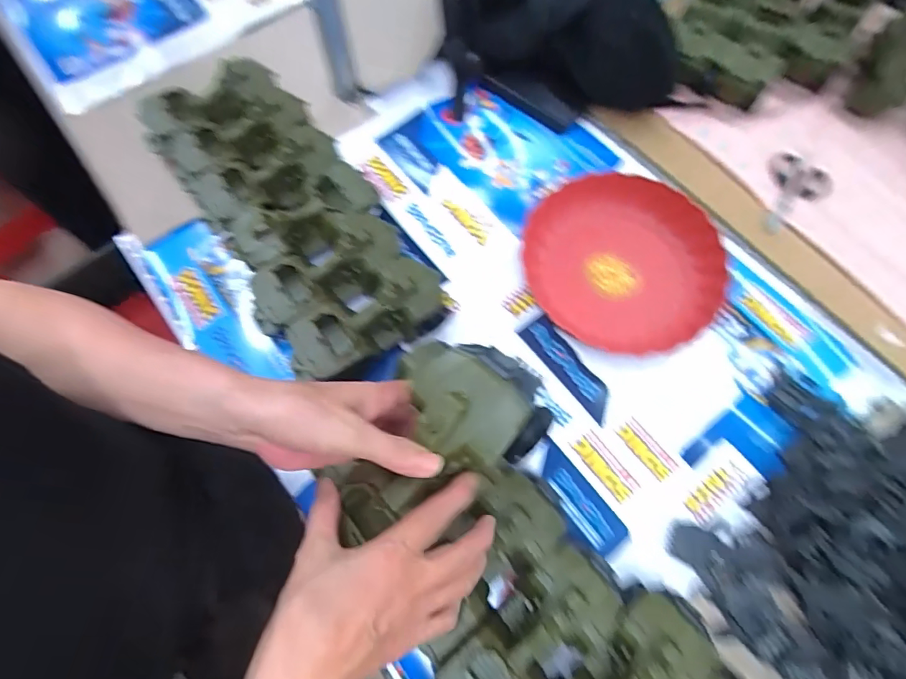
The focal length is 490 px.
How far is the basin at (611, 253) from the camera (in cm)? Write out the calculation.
Edge pixels: (522, 264), (726, 264)
True size: about 25.3 cm
Size in the image = 726 - 522 = 204 px
Distance = focal length * true size / size in the image = 490 * 25.3 / 204 = 60.8 cm
